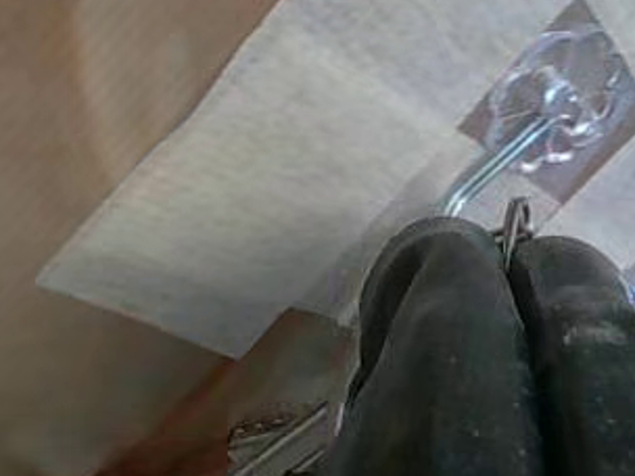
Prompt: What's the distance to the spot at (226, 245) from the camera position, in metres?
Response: 0.105

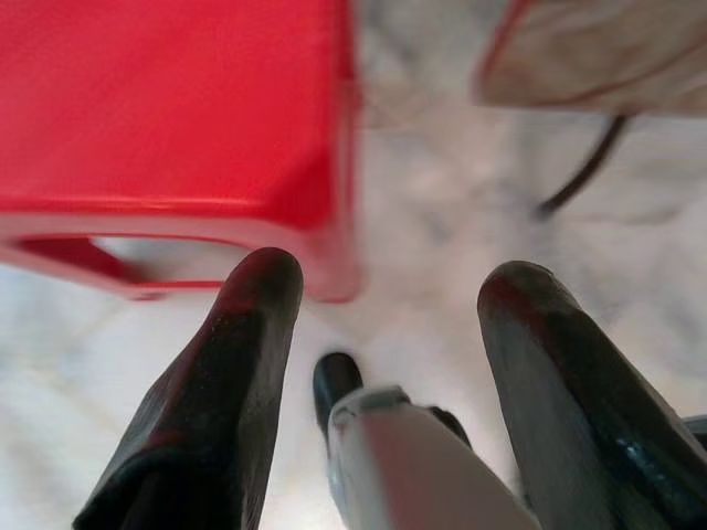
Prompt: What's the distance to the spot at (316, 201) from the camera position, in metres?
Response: 0.227

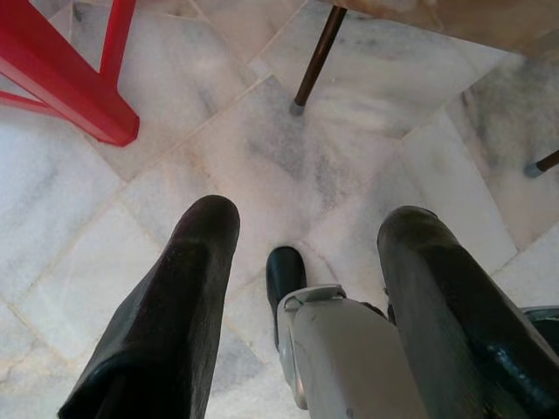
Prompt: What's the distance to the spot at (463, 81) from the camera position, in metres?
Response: 0.685

